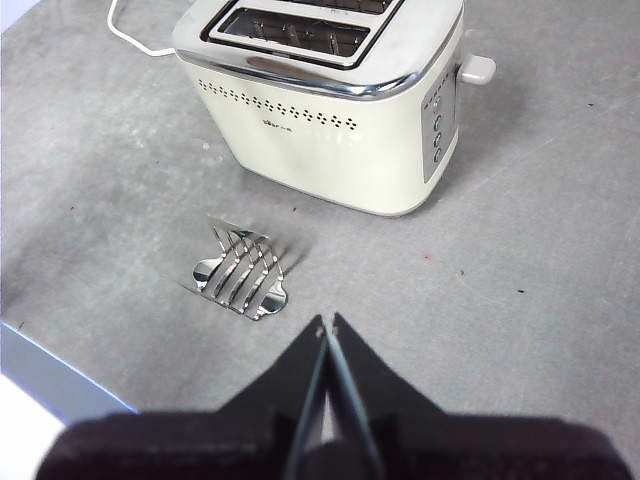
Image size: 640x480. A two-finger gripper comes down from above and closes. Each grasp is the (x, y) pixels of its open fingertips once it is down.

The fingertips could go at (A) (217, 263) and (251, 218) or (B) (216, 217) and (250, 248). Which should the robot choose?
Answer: A

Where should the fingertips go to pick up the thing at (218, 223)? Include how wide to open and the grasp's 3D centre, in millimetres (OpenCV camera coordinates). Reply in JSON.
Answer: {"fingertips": [[221, 253], [241, 224]], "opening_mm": 41, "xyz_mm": [-107, 0, 502]}

